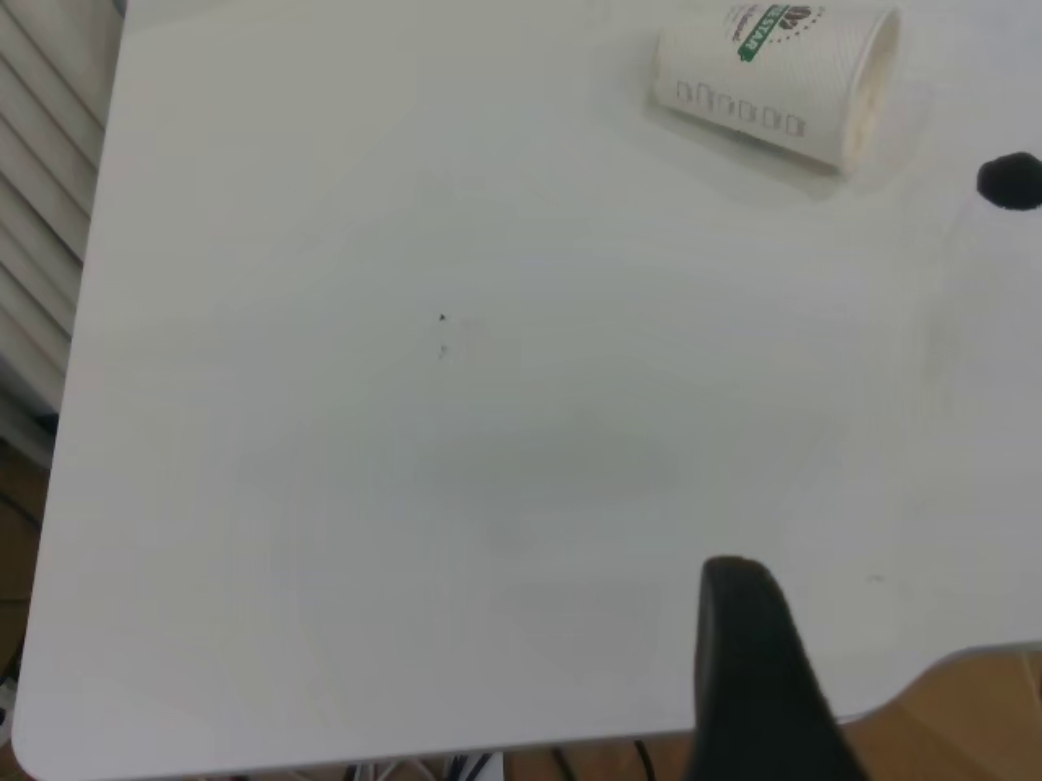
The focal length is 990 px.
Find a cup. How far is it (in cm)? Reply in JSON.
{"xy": [790, 77], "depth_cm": 52.6}
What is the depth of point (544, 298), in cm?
55.5
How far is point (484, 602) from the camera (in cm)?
48.3
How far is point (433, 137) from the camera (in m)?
0.614
